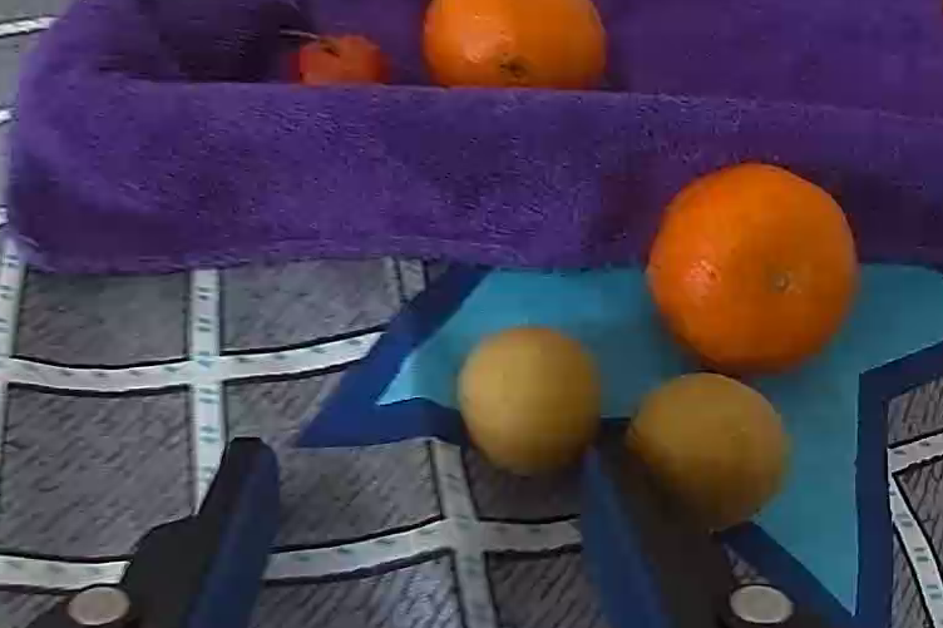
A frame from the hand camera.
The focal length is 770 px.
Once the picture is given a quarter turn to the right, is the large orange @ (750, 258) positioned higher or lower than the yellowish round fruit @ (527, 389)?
lower
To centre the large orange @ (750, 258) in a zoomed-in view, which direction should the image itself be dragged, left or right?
left
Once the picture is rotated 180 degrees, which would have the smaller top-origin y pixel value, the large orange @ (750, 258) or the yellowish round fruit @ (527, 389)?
the yellowish round fruit
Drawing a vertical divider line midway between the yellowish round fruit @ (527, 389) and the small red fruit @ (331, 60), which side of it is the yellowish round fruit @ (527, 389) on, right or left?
right
